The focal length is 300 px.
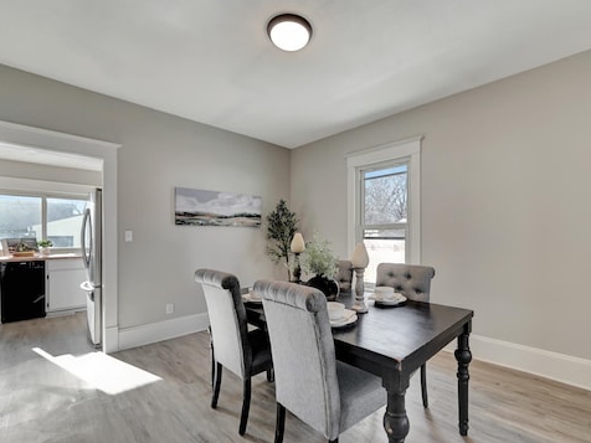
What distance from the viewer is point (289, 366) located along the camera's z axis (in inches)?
56.4

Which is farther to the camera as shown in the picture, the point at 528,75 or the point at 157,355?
the point at 157,355

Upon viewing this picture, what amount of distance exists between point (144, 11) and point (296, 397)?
247 cm

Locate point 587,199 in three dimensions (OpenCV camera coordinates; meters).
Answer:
(2.26, -0.17, 2.20)

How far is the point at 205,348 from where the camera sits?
10.6ft

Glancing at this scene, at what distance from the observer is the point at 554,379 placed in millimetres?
2245

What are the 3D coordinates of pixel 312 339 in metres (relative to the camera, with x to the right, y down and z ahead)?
(0.08, 0.51, 1.27)

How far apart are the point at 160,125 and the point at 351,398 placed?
3.49m

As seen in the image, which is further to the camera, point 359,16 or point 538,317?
point 538,317

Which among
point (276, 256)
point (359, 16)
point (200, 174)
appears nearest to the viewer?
point (359, 16)

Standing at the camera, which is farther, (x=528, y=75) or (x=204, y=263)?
(x=204, y=263)

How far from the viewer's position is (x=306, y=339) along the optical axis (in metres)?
1.30

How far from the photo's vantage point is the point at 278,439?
153 cm

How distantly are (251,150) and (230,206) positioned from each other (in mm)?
886

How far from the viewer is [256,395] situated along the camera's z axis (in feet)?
7.42

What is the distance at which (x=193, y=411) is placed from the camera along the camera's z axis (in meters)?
2.05

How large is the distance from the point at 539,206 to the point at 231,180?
343cm

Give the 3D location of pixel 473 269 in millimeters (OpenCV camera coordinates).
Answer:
(1716, 472, 2771)

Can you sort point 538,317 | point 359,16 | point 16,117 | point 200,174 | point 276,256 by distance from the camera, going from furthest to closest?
point 276,256 → point 200,174 → point 16,117 → point 538,317 → point 359,16

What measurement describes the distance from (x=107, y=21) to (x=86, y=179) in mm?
4185

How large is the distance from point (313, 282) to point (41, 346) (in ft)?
10.8

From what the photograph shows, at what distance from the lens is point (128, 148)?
135 inches

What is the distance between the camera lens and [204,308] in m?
3.89
